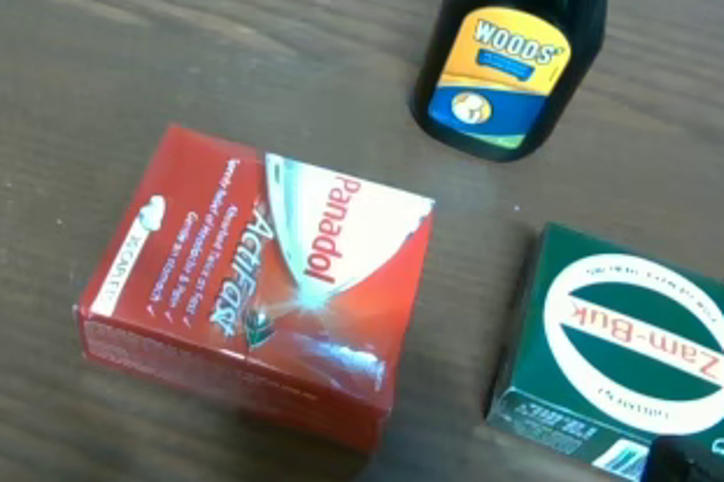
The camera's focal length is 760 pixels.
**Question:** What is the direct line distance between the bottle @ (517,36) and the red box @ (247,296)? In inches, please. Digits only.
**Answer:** 4.7

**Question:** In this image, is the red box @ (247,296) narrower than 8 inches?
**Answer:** Yes

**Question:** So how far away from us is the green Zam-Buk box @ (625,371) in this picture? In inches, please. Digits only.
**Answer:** 8.2

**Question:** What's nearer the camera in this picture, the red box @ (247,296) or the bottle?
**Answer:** red box

